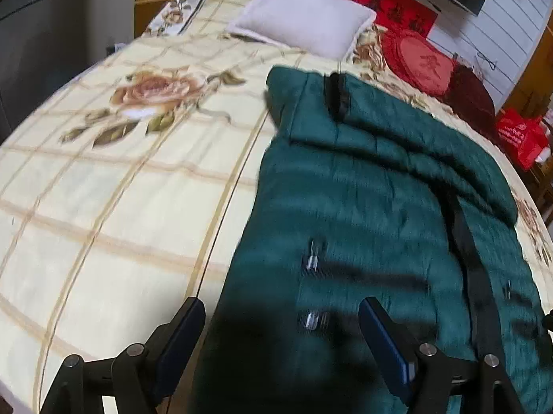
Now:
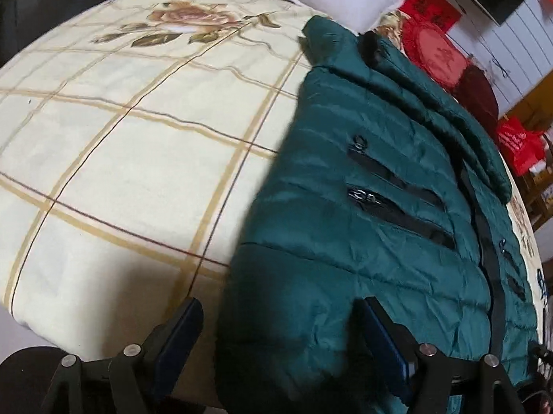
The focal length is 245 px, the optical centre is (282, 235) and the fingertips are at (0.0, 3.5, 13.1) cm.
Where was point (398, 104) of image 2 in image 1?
[374, 160]
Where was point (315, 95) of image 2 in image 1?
[269, 188]
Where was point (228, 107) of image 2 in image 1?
[182, 221]
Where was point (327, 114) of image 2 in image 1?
[282, 214]
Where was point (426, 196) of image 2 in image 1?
[403, 283]
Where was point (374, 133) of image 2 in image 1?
[340, 219]
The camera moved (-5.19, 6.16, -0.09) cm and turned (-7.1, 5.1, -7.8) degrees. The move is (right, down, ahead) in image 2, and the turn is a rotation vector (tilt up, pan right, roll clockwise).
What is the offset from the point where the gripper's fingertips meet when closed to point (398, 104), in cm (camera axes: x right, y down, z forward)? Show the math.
Same point in image 1: (374, 160)
Lens distortion: too large to triangulate
Estimated depth: about 24.6 cm
Right of the camera: about 14.3 cm
Down from the camera: about -16.2 cm
Offset = (right, down, depth) - fingertips = (14.3, -16.2, 24.6) - (0.0, 3.5, 13.1) = (14.3, -19.7, 11.5) cm
If I closed now, would that point be between the fingertips? no
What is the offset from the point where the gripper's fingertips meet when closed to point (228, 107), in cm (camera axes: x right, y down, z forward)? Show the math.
Same point in image 1: (182, 221)
Lens distortion: large, but it has little effect on this depth
With the camera's turn undone = (182, 221) rotated by (7.1, -5.1, 7.8) degrees = (159, 173)
Parallax in x = 159 - 228 = -69 px
Pixels from centre = 159 - 282 = -123 px
Depth = (focal length * move right - pixels from centre * move ahead) / parallax = (245 * (-5.19) - (-123) * (-0.09)) / (-69) = (-1271.55 - 11.07) / (-69) = -1282.62 / (-69) = 18.6 cm
Right of the camera: about -4.6 cm
Down from the camera: about -11.0 cm
Offset = (right, down, depth) - fingertips = (-4.6, -11.0, 18.6) - (0.0, 3.5, 13.1) = (-4.6, -14.5, 5.5) cm
If I closed now, would that point be between the fingertips? no
